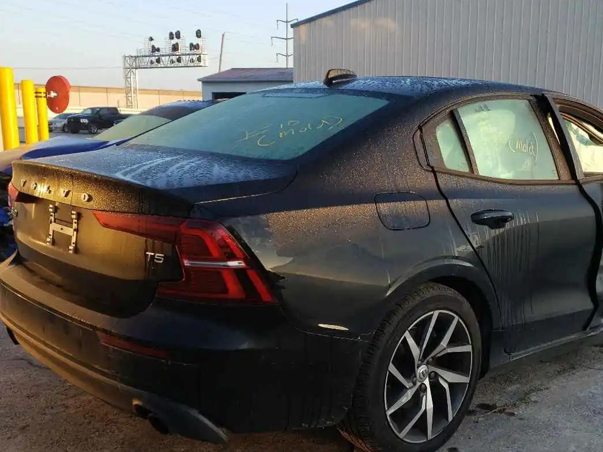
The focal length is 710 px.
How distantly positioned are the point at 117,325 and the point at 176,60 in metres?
75.6

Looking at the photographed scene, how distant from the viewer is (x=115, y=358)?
2.48 metres

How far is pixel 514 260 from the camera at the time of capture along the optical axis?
318 centimetres

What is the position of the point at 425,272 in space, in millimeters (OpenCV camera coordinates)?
(488, 184, 2750)

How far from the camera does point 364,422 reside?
2.67 meters

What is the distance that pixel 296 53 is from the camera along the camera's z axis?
2904 cm

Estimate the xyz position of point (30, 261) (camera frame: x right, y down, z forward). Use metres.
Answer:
(-1.15, 0.15, 3.11)

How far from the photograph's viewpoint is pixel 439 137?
120 inches

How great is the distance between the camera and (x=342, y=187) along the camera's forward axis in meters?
2.65

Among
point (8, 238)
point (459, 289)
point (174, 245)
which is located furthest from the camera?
point (8, 238)

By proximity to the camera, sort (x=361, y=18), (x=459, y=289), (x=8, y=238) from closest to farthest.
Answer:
1. (x=459, y=289)
2. (x=8, y=238)
3. (x=361, y=18)

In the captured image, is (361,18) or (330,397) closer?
(330,397)

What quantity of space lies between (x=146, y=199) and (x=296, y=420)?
3.08 feet

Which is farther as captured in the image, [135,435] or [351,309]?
[135,435]

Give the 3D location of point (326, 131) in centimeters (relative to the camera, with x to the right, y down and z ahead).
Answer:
(10, -38, 291)

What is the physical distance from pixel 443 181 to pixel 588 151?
4.44 feet

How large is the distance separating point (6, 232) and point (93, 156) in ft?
11.8

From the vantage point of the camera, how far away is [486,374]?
10.6 ft

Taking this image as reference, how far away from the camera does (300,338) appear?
96.7 inches

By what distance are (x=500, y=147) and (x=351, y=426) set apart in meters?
1.52

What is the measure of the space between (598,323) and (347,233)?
1.87 metres

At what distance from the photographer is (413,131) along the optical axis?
2952 mm

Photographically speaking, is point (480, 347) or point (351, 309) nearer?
point (351, 309)
